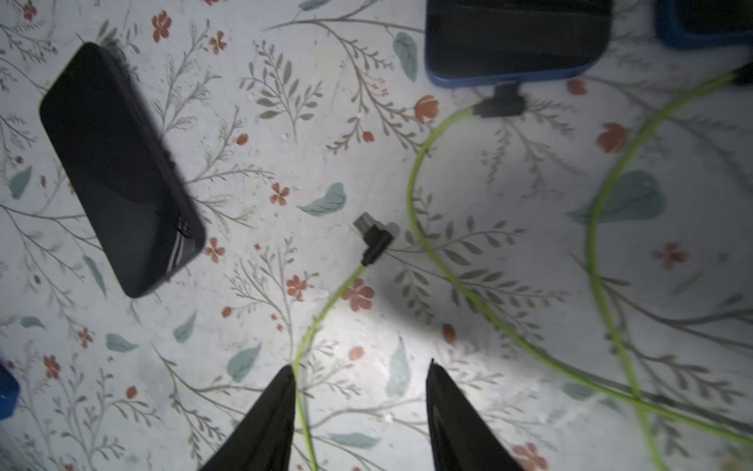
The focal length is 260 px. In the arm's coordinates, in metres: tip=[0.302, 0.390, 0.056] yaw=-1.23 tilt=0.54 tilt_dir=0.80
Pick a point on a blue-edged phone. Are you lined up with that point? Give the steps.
Blue-edged phone: at (492, 41)
Where the gripper would land: (387, 338)
Error right in the image ≈ 0.047 m
Error up in the image ≈ 0.128 m
Image right, in the arm's axes = (cos(yaw), sin(yaw)) = (cos(-1.23), sin(-1.23)) = (0.334, -0.942)
Image up, in the arm's axes = (-sin(yaw), cos(yaw)) = (0.942, 0.334)
Move = error right · image right + error up · image up = 0.047 · (0.334, -0.942) + 0.128 · (0.942, 0.334) = (0.136, -0.002) m
New position = tip + move = (0.302, 0.390) + (0.136, -0.002) = (0.438, 0.388) m
Distance to move = √(0.136² + (-0.002)²) = 0.136 m
Lined up (within 0.02 m)? 0.136 ≥ 0.02, so no
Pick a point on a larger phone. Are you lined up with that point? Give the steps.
Larger phone: at (142, 216)
Where the gripper would land: (387, 338)
Error right in the image ≈ -0.152 m
Error up in the image ≈ 0.058 m
Image right, in the arm's axes = (cos(yaw), sin(yaw)) = (cos(-1.23), sin(-1.23)) = (0.334, -0.942)
Image up, in the arm's axes = (-sin(yaw), cos(yaw)) = (0.942, 0.334)
Move = error right · image right + error up · image up = -0.152 · (0.334, -0.942) + 0.058 · (0.942, 0.334) = (0.004, 0.163) m
New position = tip + move = (0.302, 0.390) + (0.004, 0.163) = (0.306, 0.553) m
Distance to move = √(0.004² + 0.163²) = 0.163 m
Lined up (within 0.02 m)? 0.163 ≥ 0.02, so no
